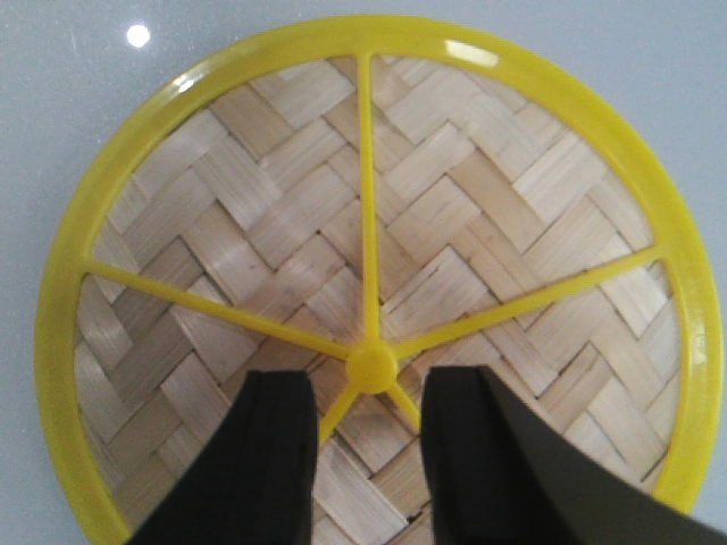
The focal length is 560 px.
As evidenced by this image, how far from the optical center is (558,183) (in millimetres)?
174

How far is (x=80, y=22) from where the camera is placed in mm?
206

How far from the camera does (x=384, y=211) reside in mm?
167

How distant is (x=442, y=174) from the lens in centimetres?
17.0

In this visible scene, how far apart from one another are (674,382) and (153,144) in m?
0.180

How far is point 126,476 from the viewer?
0.173 m

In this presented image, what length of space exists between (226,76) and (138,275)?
69 mm

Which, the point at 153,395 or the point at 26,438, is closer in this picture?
the point at 153,395

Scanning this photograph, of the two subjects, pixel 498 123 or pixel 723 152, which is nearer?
pixel 498 123

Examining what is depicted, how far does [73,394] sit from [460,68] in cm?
16.0

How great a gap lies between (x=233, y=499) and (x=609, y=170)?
6.02 inches

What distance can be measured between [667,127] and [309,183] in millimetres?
132

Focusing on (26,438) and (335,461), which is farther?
(26,438)

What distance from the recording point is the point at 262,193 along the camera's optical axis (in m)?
0.170

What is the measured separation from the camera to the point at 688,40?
205mm

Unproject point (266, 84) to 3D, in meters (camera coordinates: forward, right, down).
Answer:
(0.179, -0.030, -0.056)

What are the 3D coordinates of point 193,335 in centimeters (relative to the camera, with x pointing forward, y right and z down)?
(16.7, -4.9, 2.3)

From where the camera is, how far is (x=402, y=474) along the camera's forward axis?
15.9 centimetres

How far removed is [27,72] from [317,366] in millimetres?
153

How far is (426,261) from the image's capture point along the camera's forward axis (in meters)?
0.163

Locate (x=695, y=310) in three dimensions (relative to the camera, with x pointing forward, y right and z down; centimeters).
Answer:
(17.8, 10.6, 1.6)
